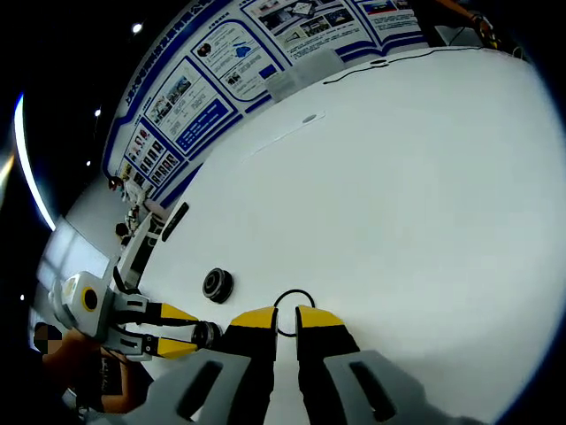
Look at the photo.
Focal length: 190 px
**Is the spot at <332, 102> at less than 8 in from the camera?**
No.

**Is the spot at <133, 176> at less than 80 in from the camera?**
No.

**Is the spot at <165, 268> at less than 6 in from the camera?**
No.

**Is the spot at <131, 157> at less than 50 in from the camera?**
No.

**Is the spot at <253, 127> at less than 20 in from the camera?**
No.

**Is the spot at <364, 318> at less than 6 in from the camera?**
Yes.

